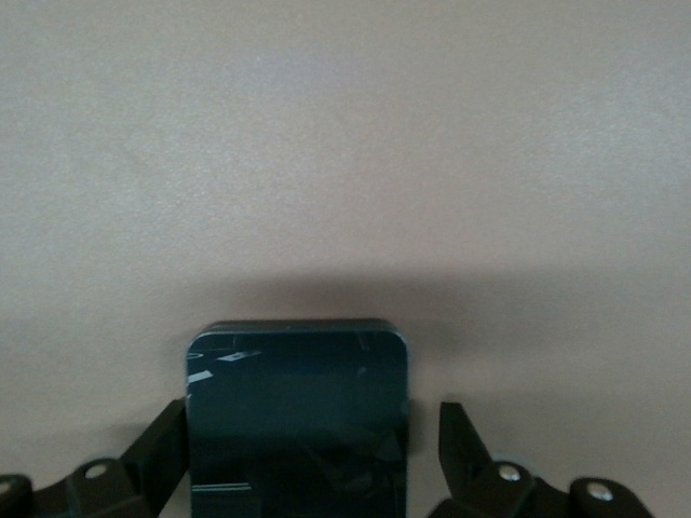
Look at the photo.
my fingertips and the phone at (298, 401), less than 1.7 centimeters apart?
nope
